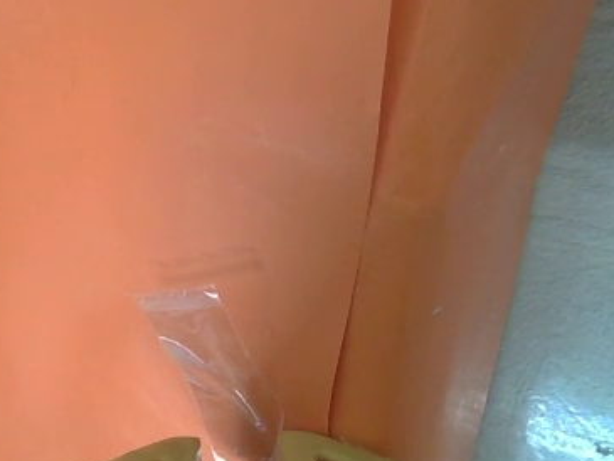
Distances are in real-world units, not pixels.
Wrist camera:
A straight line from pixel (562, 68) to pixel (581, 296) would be 4.5 cm long.
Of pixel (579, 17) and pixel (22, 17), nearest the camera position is pixel (22, 17).
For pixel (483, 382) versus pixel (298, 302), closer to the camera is pixel (298, 302).
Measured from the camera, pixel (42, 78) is 10.1 cm away.
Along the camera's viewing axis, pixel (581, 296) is 13.7 cm out.
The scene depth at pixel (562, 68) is 12.3 cm.
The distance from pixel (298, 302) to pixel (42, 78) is 5.4 cm.
